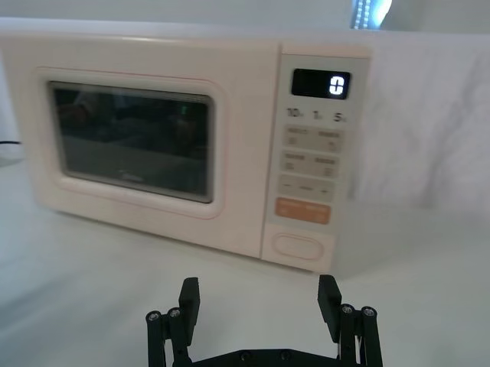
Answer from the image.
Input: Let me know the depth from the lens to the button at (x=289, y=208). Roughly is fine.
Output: 0.33 m
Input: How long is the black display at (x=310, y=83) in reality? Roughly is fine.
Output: 0.05 m
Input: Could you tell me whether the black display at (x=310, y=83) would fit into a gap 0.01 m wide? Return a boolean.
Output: false
